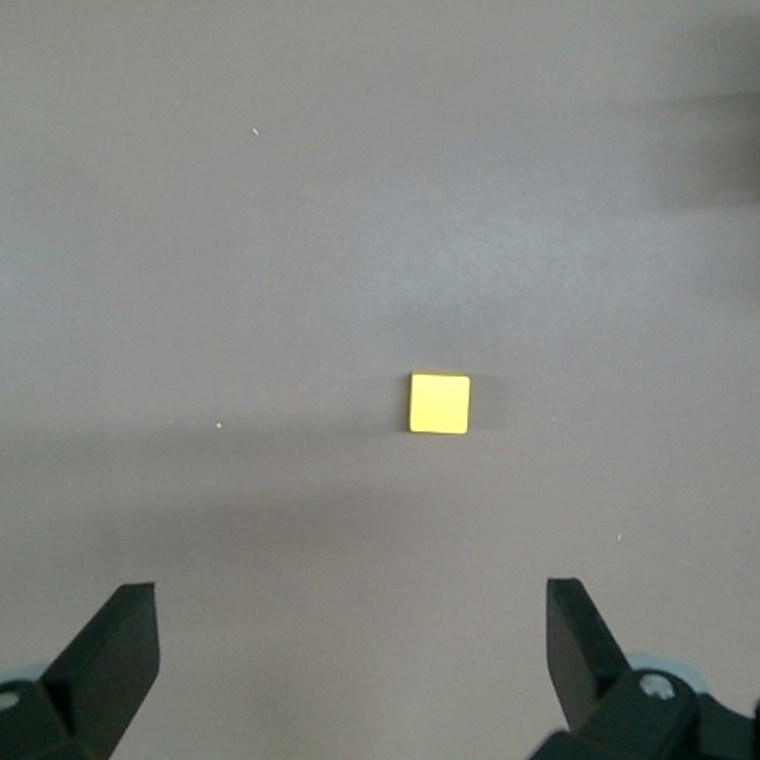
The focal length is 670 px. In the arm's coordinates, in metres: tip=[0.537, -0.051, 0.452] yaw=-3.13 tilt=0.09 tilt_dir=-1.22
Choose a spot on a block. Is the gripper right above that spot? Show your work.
Block: pixel (442, 403)
Going straight down, the gripper lands at: (395, 401)
Offset right in the picture ≈ 0.041 m
Offset up in the picture ≈ 0.003 m
Picture right, in the arm's axes = (cos(yaw), sin(yaw)) = (cos(-3.13), sin(-3.13)) = (-1.000, -0.012)
Picture up, in the arm's axes = (-sin(yaw), cos(yaw)) = (0.012, -1.000)
Move = offset right × picture right + offset up × picture up = 0.041 × (-1.000, -0.012) + 0.003 × (0.012, -1.000) = (-0.041, -0.003) m
Target = tip + move = (0.537, -0.051) + (-0.041, -0.003) = (0.496, -0.054) m
Distance to move = √((-0.041)² + (-0.003)²) = 0.041 m
Lined up (within 0.02 m)? 0.041 ≥ 0.02, so no
